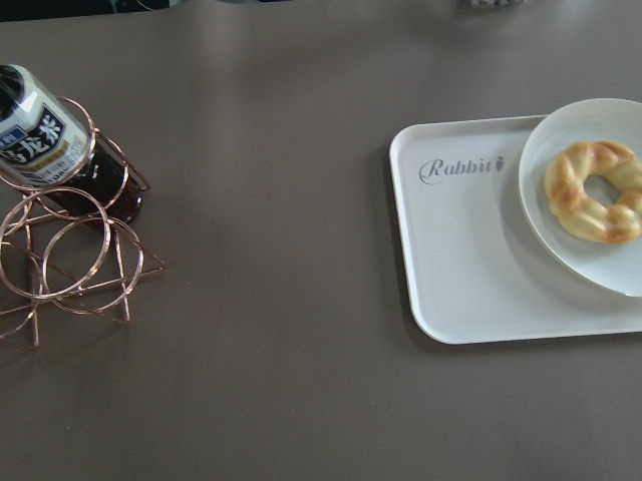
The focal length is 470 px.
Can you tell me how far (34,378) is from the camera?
16.64 inches

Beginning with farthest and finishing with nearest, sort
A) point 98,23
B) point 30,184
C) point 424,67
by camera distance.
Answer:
point 98,23
point 424,67
point 30,184

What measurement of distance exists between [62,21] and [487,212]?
21.23 inches

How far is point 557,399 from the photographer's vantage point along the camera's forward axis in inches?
15.70

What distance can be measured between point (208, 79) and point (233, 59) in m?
0.037

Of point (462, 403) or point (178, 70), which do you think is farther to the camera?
point (178, 70)

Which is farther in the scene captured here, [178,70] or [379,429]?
[178,70]

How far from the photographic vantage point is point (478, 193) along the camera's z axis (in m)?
0.462

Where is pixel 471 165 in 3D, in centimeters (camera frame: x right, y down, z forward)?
(15.2, -7.8, 47.2)

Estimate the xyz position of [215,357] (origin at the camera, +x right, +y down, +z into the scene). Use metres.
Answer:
(-0.096, 0.103, 0.422)

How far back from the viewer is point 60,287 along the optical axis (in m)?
0.450

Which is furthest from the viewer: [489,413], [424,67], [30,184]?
[424,67]

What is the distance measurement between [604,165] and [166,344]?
0.445 m

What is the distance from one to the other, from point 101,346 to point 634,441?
470mm

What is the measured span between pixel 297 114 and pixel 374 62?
0.353ft

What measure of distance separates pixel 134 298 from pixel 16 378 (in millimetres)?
125

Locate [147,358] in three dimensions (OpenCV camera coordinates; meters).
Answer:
(-0.158, 0.105, 0.424)

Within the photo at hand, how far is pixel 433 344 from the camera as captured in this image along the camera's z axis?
41.8cm

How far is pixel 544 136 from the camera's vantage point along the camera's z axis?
0.465 meters

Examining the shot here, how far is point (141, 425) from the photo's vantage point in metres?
0.406

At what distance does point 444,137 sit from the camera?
19.04 inches

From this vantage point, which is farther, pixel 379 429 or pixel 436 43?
pixel 436 43

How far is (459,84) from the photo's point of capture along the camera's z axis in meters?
0.505
